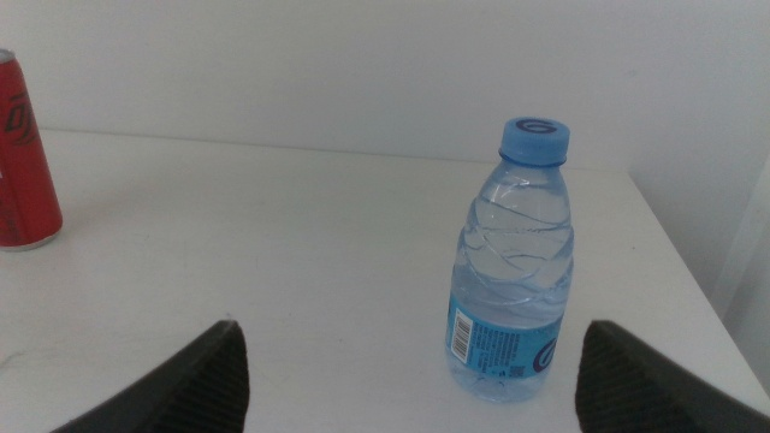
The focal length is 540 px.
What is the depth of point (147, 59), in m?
0.613
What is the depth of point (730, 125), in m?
0.575
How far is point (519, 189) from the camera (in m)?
0.261
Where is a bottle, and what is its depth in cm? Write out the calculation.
Location: (511, 272)
Edges: (457, 247), (571, 270)
Span in pixels = sqrt((571 - 457)^2 + (270 - 247)^2) = 116 px
Real span ≈ 5.9 cm
Distance = focal length * real span / span in pixels = 540 * 5.9 / 116 = 27.5 cm
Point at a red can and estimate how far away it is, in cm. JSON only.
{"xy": [30, 212], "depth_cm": 42.5}
